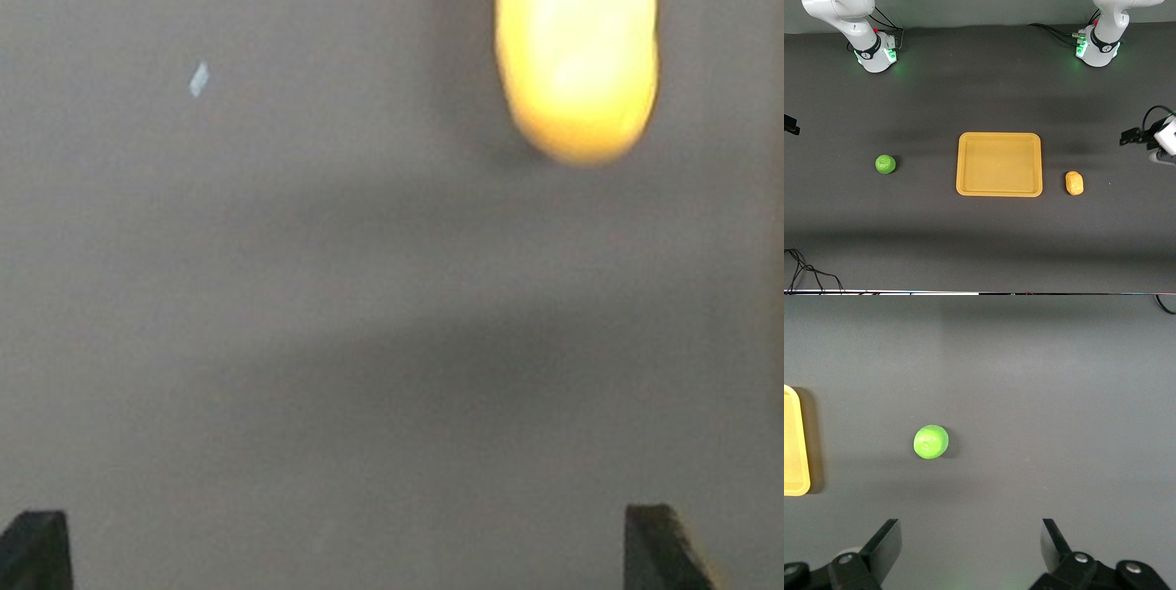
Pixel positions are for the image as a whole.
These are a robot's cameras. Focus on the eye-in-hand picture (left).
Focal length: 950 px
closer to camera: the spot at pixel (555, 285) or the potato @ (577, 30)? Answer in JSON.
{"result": "potato @ (577, 30)"}
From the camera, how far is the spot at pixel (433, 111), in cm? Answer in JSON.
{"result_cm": 38.1}
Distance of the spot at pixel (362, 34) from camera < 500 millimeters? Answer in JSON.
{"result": true}
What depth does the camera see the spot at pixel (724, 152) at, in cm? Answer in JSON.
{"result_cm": 40.5}
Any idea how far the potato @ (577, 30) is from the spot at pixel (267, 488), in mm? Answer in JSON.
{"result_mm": 230}
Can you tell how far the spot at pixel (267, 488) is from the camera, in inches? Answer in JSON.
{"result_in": 16.4}
